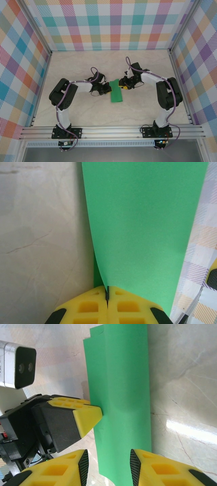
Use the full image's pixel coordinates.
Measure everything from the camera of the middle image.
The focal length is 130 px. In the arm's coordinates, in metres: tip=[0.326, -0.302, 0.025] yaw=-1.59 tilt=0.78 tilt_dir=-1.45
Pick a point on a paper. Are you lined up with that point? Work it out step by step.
Paper: at (142, 222)
Where the gripper would land if lowered straight down: (101, 289)
Gap right in the image ≈ 0.031 m
Gap up in the image ≈ 0.047 m
Image right, in the arm's axes = (cos(yaw), sin(yaw)) = (cos(-1.59), sin(-1.59)) = (-0.019, -1.000)
Image up, in the arm's axes = (-sin(yaw), cos(yaw)) = (1.000, -0.019)
Move = gap right × image right + gap up × image up = 0.031 × (-0.019, -1.000) + 0.047 × (1.000, -0.019) = (0.046, -0.032) m
Target = tip + move = (0.326, -0.302) + (0.046, -0.032) = (0.372, -0.334) m
Length of the move = √(0.046² + (-0.032)²) = 0.056 m
Lined up (within 0.02 m)? 0.056 ≥ 0.02, so no
